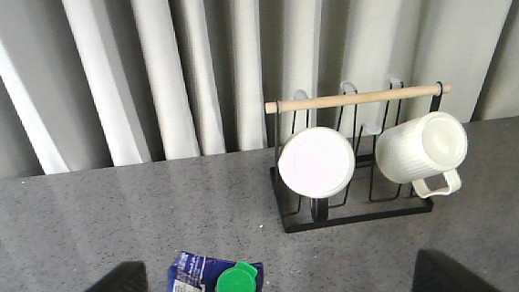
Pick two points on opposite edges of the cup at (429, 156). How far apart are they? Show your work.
Physical size ≈ 11.9 cm
Endpoints: (385, 174), (466, 142)
Apparent size = sqrt((466 - 385)^2 + (174 - 142)^2) = 87 px
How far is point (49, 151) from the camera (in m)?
0.713
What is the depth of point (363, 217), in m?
0.668
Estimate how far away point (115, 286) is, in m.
0.092
